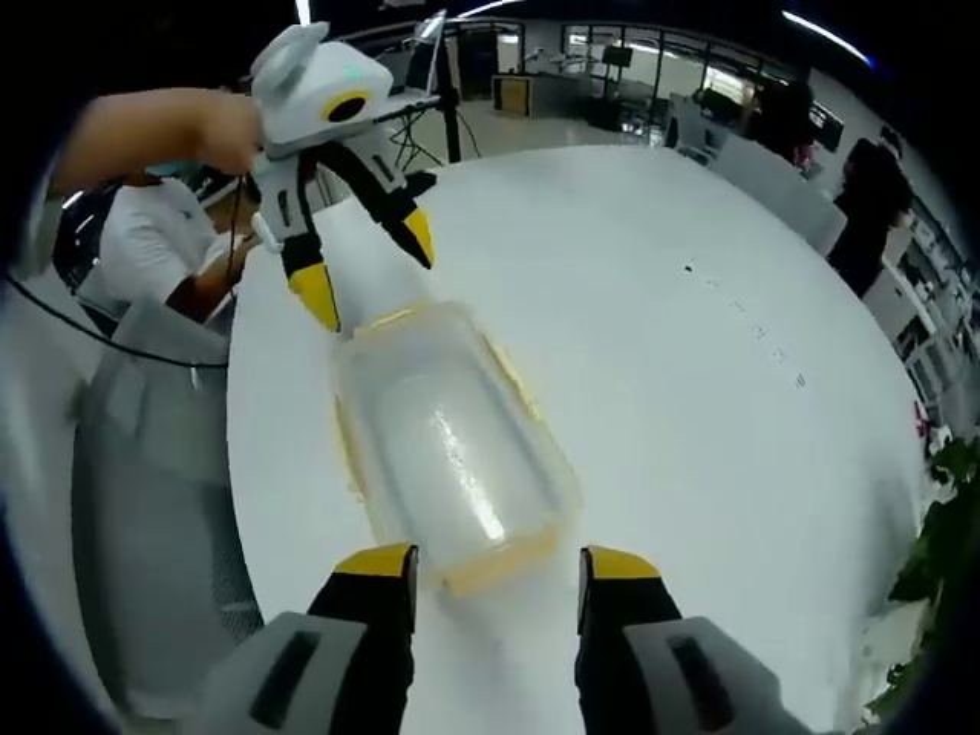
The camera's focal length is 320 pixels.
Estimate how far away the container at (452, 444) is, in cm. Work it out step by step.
Actual span ≈ 15.6 cm
Opposite edges: (360, 495), (527, 400)
Span in the image = √((527 − 360)² + (495 − 400)²) = 192 px
Distance = focal length × actual span / span in the image = 320 × 15.6 / 192 = 26.0 cm
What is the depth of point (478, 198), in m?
0.46
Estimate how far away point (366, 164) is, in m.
0.17
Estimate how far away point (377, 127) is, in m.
0.17
